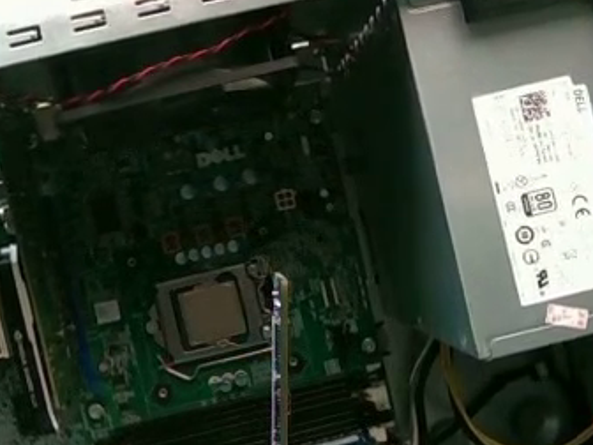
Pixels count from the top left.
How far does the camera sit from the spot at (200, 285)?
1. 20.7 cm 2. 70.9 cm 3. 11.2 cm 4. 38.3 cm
4

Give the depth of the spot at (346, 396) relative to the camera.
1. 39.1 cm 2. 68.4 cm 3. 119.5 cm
1

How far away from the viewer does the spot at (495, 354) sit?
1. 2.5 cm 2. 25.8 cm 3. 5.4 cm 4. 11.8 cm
2

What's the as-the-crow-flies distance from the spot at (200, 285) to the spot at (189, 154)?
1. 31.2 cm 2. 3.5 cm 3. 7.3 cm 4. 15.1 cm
3

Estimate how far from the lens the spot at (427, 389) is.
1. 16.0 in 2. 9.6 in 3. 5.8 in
1

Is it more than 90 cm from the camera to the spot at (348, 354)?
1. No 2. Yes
1

